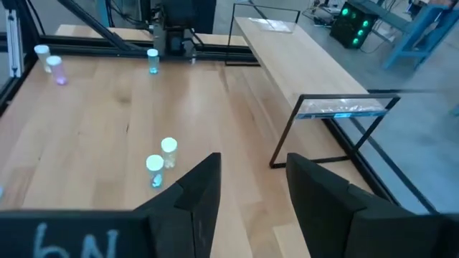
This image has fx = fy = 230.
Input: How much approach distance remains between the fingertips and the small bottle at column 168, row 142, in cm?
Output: 26.9 centimetres
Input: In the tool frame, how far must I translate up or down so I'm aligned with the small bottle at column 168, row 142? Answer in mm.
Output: down 112 millimetres
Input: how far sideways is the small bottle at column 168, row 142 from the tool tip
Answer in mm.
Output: left 117 millimetres
